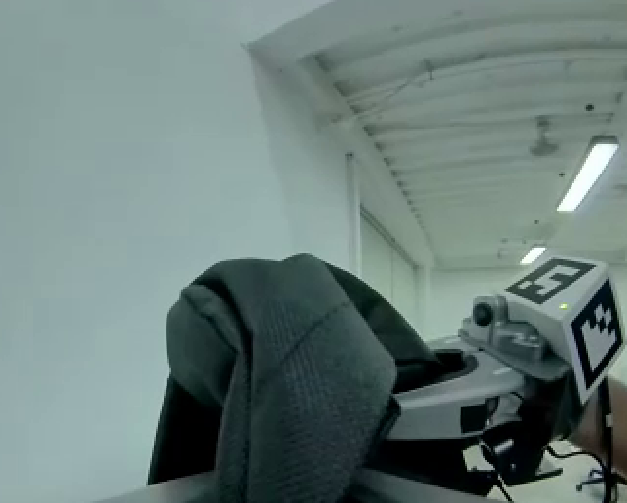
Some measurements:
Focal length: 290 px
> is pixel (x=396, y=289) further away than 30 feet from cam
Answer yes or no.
no
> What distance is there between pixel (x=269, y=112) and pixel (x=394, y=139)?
around 4.6 feet
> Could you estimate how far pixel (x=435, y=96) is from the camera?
around 6.4 feet
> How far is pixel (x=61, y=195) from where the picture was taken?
around 1.8 feet
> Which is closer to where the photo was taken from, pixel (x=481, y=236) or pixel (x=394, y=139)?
pixel (x=394, y=139)
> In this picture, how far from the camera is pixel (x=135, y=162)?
around 2.4 feet
